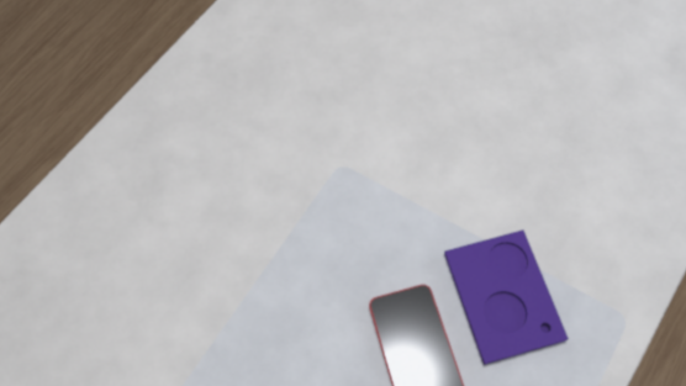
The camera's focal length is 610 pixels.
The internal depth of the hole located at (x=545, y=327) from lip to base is 1.0cm.
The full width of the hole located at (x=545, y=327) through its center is 1.1cm.
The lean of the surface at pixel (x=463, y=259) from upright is 90 deg.
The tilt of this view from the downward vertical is 27 deg.
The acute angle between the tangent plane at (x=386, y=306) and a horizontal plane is 0 deg.
